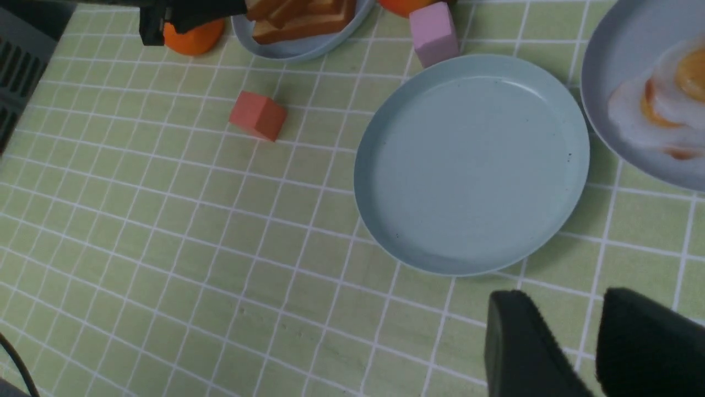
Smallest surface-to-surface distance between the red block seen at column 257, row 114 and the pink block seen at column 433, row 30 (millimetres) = 149
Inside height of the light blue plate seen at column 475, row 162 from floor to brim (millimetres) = 15
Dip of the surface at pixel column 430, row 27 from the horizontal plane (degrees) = 4
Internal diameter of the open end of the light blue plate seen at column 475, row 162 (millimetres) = 178
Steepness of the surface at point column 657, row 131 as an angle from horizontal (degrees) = 6
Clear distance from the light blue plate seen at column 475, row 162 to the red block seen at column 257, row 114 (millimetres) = 108
